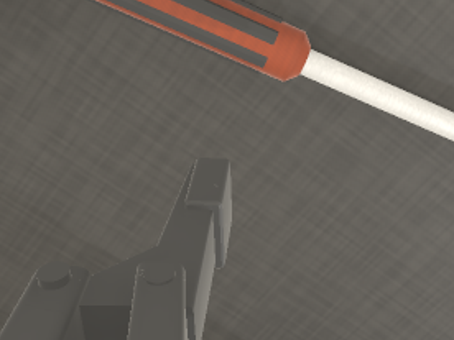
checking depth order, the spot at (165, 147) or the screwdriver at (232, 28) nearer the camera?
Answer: The screwdriver at (232, 28) is nearer.
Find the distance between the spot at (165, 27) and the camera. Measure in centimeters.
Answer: 17.8 centimeters or so.
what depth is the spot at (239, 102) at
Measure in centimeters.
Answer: I'd say 20.0 centimeters.
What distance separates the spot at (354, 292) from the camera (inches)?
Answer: Estimated at 9.0 inches.
